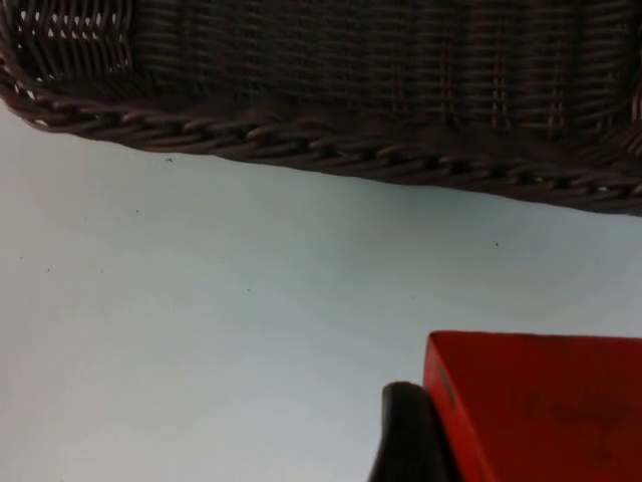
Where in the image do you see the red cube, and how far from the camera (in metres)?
(543, 401), 0.093 metres

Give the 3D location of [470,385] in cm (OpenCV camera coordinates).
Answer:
(2.4, 2.0, 9.9)

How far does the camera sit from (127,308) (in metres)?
0.288

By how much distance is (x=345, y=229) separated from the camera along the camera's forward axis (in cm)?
28.4

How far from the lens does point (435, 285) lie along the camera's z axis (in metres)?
0.279

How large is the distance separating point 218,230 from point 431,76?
120 millimetres

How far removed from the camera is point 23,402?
0.288 meters

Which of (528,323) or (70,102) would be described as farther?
(528,323)

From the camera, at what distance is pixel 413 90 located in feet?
0.899

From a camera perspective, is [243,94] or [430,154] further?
[243,94]

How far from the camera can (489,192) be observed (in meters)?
0.230

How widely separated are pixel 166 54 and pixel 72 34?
3.9 cm

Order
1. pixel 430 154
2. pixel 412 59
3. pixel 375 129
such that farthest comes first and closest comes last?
pixel 412 59 > pixel 375 129 > pixel 430 154

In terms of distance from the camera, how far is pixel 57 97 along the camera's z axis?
0.763ft

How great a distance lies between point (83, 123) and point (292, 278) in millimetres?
110

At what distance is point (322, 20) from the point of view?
0.278 metres

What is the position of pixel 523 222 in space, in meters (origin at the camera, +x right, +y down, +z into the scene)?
(0.092, -0.016, 0.279)

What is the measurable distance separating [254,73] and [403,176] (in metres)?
0.095
